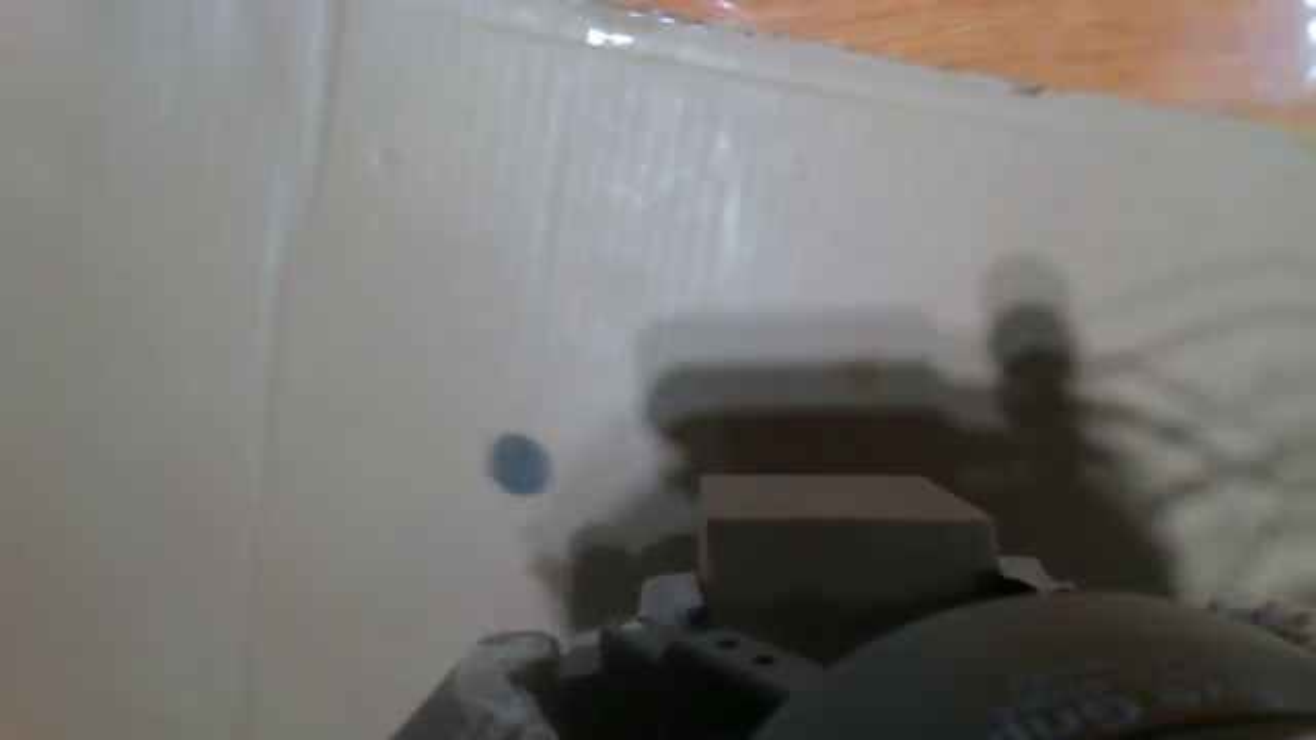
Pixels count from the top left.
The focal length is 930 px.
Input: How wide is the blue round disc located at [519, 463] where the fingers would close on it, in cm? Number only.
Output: 2.0
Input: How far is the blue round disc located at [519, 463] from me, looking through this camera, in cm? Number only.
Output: 32.2
